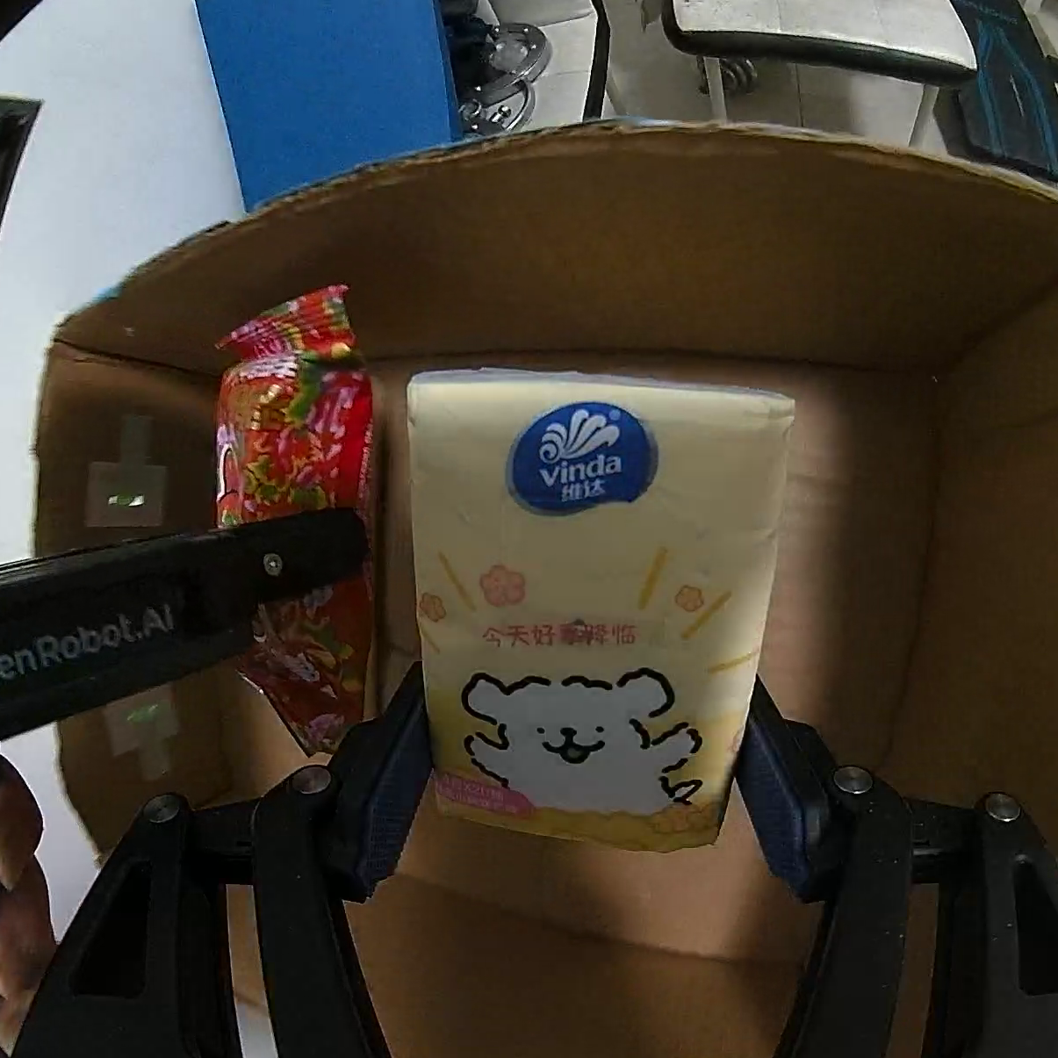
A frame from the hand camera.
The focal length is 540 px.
**How wide is the yellow tissue pack at (595, 525) from the gripper's point of view?
(a) 2.2 in
(b) 3.1 in**
a

**the depth at the red floral snack packet at (293, 406)?
(a) 4.5 in
(b) 2.5 in**
a

**Please report the distance between the lens and the yellow tissue pack at (595, 525).
(a) 3.1 in
(b) 4.3 in**
a

